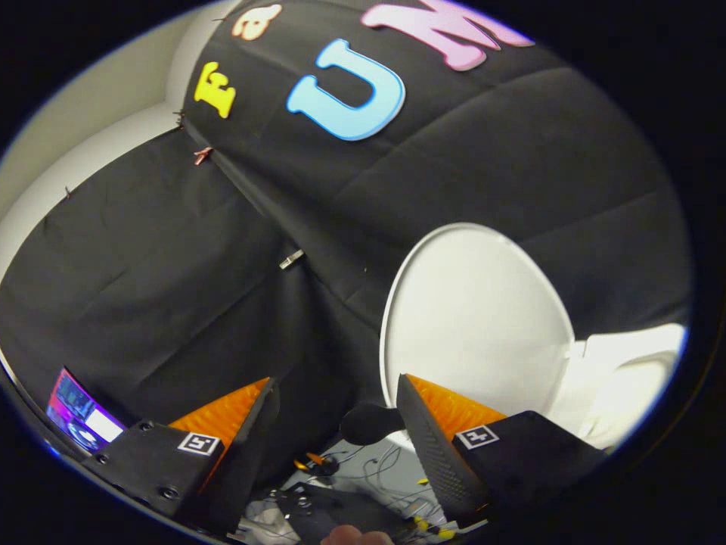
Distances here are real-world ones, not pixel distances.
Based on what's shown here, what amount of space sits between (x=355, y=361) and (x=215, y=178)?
1.223 metres

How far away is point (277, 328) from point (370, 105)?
935mm

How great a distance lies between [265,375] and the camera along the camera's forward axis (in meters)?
0.841

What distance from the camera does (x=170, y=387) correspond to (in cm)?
58.8

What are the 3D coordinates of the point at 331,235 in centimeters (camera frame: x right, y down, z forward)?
(-12.2, -16.7, 96.8)

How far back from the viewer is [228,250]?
0.863m

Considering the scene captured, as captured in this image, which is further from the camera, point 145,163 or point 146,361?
point 145,163

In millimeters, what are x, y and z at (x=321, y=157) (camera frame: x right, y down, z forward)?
(-118, -415, 691)

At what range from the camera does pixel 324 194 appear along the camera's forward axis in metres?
0.808

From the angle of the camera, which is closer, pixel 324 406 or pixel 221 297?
pixel 221 297

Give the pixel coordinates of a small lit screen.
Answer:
(80, 415)

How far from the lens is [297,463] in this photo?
0.802 metres

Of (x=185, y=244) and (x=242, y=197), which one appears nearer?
(x=185, y=244)

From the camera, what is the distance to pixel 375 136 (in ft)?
1.806

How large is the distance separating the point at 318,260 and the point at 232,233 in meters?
0.384

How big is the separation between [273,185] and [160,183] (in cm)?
58.3

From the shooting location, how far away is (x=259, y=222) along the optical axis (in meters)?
0.989

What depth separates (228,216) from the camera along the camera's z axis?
0.921 metres
